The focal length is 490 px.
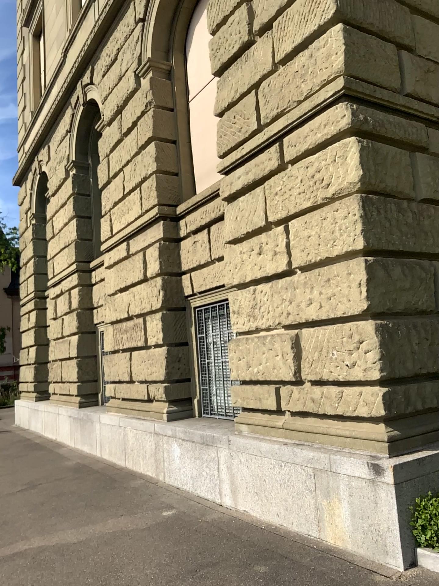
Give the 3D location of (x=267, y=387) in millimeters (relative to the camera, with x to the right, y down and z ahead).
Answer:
(468, 956, 4676)

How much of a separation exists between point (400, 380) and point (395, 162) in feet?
6.22

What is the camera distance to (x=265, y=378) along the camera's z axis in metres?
4.71

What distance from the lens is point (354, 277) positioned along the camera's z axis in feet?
12.8

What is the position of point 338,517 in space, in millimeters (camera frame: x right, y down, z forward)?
(910, 1749, 3715)

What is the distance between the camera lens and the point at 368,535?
3418mm

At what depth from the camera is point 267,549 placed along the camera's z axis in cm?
366

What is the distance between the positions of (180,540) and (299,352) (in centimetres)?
185

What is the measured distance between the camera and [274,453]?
14.2ft

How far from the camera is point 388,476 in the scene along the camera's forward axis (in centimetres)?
338

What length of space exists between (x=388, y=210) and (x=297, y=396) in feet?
5.89

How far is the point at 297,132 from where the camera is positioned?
4559mm

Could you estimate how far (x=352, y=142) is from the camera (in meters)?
4.06

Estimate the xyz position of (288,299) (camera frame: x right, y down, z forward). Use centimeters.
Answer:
(64, 12, 447)

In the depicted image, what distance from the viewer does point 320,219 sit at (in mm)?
4184

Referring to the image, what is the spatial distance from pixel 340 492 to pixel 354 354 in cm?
104
